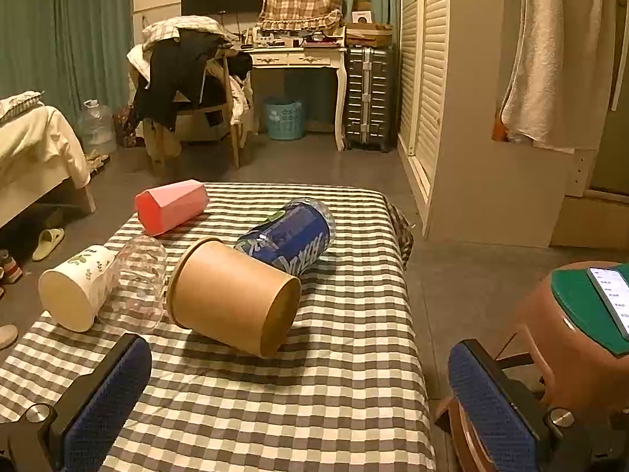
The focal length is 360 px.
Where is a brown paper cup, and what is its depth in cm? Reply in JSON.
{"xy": [222, 294], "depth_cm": 26.2}
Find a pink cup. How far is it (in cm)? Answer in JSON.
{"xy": [168, 205], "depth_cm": 44.3}
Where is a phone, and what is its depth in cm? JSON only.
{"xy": [606, 286], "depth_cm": 38.7}
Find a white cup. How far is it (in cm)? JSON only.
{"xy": [75, 289], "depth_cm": 28.2}
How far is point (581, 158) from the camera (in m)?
1.100
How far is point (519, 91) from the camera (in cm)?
100.3
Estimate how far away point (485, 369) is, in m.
0.085
